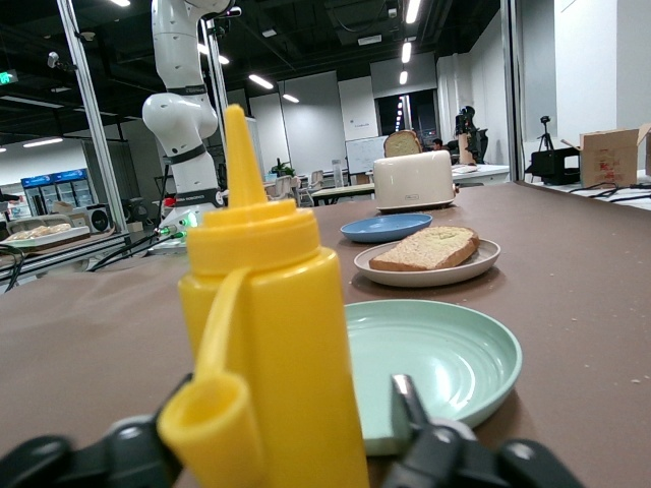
depth order point (124, 354) vs point (68, 420) - farther: Point (124, 354)
point (177, 234) camera distance: 103.4 cm
camera range to point (358, 422): 12.4 cm
point (618, 470) depth from viewpoint: 18.7 cm
greater camera distance (point (380, 438), point (194, 99)): Point (194, 99)
